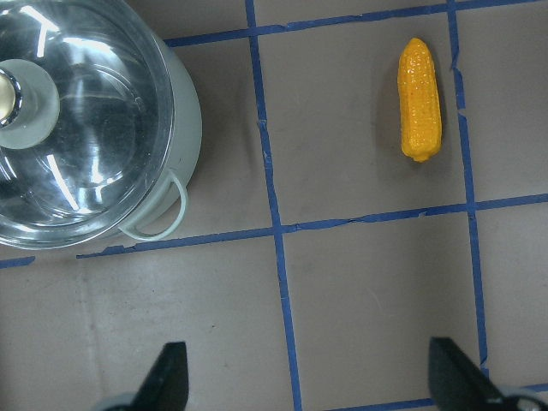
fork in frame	No.
the corn maximum length	0.139 metres.
pot position in the image	(x=86, y=129)
